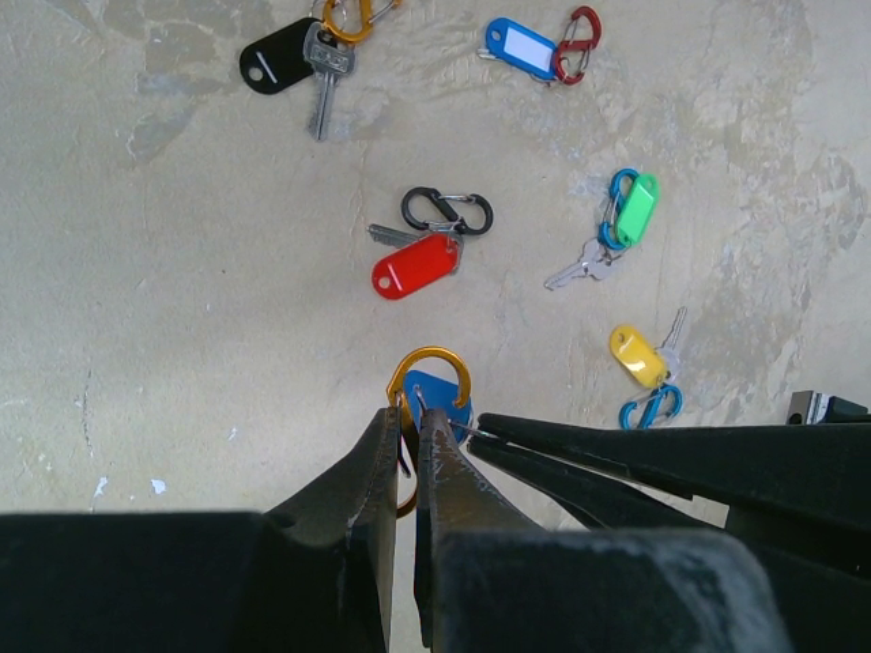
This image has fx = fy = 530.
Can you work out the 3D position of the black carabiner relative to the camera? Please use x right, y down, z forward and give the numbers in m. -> -0.001, -0.067, 0.274
